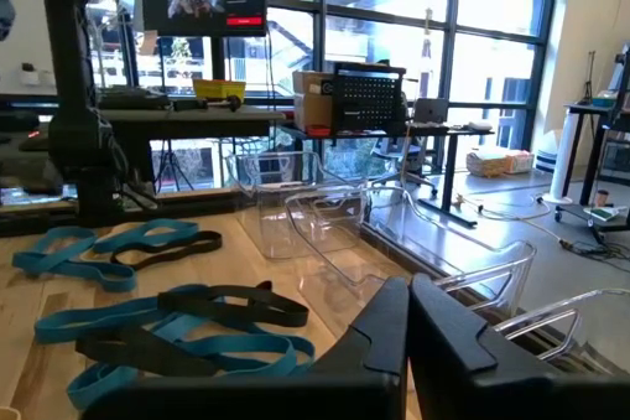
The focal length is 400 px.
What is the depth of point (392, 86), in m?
2.526
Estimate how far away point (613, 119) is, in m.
2.969
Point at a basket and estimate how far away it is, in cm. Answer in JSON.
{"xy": [209, 88], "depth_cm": 128.0}
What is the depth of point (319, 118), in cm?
241.9
